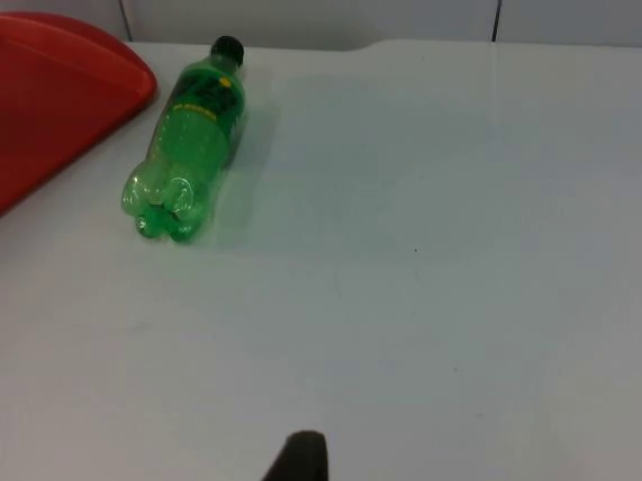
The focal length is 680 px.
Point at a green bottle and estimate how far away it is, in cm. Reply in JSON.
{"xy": [169, 193], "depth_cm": 50.5}
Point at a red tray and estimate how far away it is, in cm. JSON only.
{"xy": [73, 84], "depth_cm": 66.8}
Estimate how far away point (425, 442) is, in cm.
42.0
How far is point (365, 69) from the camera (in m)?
0.693
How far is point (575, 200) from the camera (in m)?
0.562
